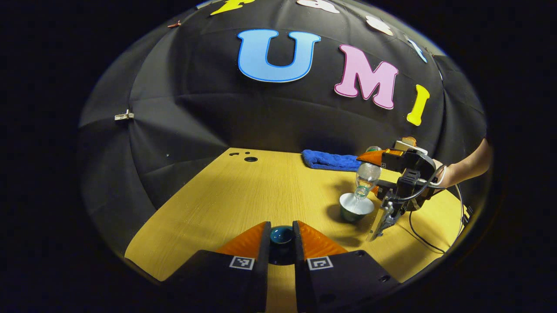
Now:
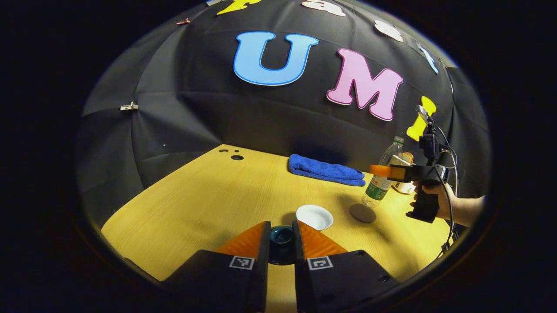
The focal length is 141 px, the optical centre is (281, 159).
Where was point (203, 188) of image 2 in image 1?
[231, 195]
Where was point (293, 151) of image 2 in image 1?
[304, 147]
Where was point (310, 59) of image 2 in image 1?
[315, 55]
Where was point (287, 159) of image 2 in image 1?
[300, 155]
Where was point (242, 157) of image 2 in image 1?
[255, 158]
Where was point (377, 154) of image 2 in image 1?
[382, 142]
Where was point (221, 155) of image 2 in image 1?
[233, 158]
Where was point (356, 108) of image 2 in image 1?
[361, 99]
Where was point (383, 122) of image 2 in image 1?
[386, 111]
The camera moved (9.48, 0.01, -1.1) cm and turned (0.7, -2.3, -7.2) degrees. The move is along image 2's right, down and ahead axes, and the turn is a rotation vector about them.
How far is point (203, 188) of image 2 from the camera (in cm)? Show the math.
Same point in image 1: (231, 195)
Lens distortion: too large to triangulate
Depth ≈ 34.9 cm
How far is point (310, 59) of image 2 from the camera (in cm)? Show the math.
Same point in image 1: (315, 55)
Lens distortion: too large to triangulate
Depth ≈ 41.4 cm
